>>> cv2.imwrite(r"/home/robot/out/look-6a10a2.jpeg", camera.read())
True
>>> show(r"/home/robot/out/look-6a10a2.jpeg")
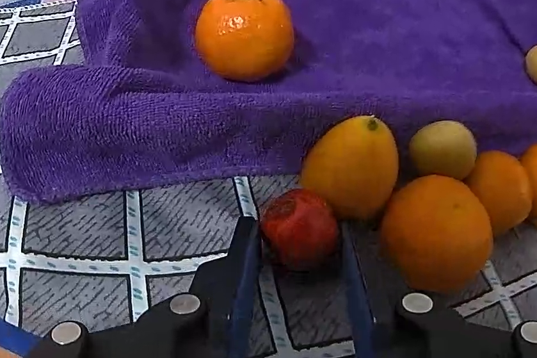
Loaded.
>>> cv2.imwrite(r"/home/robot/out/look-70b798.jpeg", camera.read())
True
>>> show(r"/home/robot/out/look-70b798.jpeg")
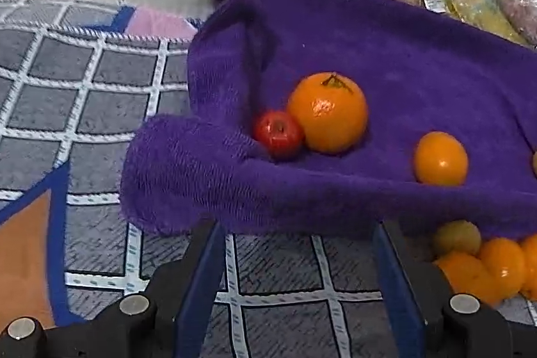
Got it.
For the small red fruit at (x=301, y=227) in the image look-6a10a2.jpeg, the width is 22 mm.
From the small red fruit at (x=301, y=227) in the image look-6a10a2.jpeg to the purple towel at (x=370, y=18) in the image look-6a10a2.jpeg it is 162 mm.
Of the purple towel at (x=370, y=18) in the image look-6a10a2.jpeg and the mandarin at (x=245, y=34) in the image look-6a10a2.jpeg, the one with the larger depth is the purple towel.
